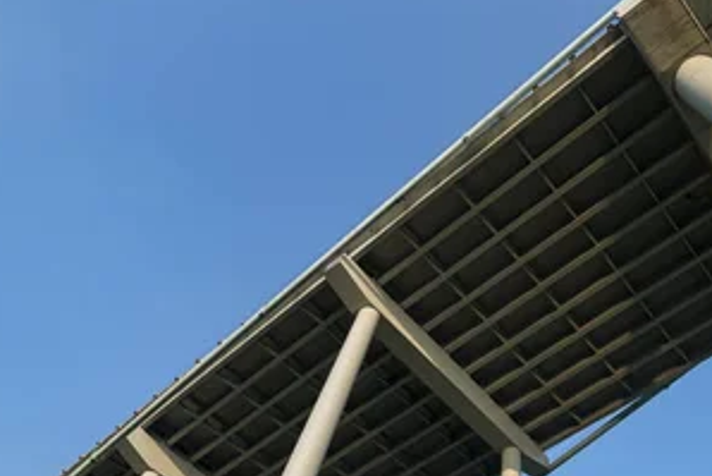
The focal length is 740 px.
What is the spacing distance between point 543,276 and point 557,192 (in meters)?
2.38

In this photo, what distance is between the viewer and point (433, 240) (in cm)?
1682

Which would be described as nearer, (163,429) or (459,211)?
(459,211)

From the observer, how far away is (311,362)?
1968cm

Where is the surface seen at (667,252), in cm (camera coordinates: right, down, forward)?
(710, 31, 1593)

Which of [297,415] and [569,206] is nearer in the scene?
[569,206]

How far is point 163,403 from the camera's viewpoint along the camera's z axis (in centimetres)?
2062

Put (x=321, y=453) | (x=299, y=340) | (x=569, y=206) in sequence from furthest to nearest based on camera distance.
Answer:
(x=299, y=340) > (x=569, y=206) > (x=321, y=453)

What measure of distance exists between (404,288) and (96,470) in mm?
11573

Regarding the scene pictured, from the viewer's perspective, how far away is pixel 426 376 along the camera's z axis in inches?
709

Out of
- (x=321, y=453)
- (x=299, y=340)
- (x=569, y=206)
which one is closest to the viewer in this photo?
(x=321, y=453)

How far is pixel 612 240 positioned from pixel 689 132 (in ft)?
9.85

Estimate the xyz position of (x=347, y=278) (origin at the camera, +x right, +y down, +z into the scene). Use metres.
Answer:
(-0.12, 0.95, 17.19)

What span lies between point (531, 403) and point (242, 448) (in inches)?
330

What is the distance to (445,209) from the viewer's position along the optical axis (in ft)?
54.3

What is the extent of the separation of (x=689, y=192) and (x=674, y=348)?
4.48 m

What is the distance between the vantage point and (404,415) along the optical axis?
19524 mm

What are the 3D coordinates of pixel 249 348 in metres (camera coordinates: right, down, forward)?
(-2.60, 2.84, 19.46)

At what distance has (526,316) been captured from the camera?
17670 mm

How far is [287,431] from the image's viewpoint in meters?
20.7

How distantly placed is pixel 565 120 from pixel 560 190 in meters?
1.50

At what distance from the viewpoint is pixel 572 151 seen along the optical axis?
1524 centimetres

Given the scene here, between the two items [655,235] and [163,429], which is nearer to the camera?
[655,235]
